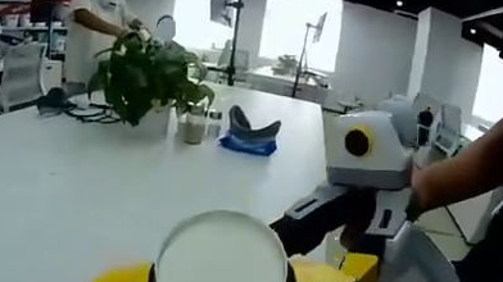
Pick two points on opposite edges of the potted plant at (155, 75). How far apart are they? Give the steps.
Actual size: about 29.7 cm
Opposite edges: (120, 119), (181, 46)
Size in pixels = sqrt((181 - 120)^2 + (119 - 46)^2) = 95 px
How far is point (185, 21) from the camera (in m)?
5.693
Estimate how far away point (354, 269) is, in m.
0.134
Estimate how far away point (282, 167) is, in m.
0.770
